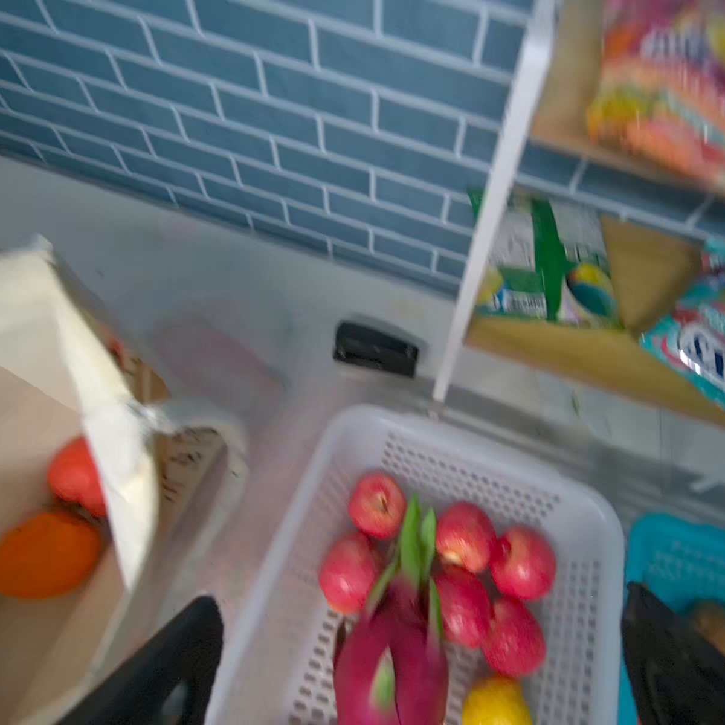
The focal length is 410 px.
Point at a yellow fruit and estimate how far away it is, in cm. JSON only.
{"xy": [495, 703], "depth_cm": 31.8}
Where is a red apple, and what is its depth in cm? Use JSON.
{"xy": [377, 499], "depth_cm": 37.9}
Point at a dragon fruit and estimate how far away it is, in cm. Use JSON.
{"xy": [389, 681], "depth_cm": 27.7}
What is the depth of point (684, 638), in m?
0.076
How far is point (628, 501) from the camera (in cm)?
47.2
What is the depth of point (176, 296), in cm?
52.4
